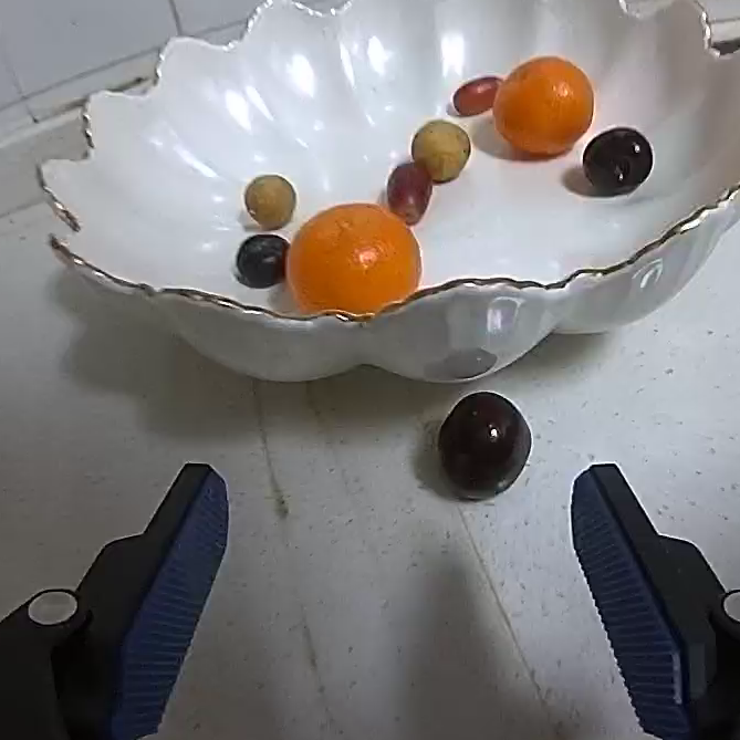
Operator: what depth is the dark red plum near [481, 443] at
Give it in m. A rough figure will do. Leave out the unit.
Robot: 0.18
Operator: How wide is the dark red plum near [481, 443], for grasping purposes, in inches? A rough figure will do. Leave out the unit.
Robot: 1
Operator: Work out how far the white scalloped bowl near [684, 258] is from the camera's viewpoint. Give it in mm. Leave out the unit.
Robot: 165
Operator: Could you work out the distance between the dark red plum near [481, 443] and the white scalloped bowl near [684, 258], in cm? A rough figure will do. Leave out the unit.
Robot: 7
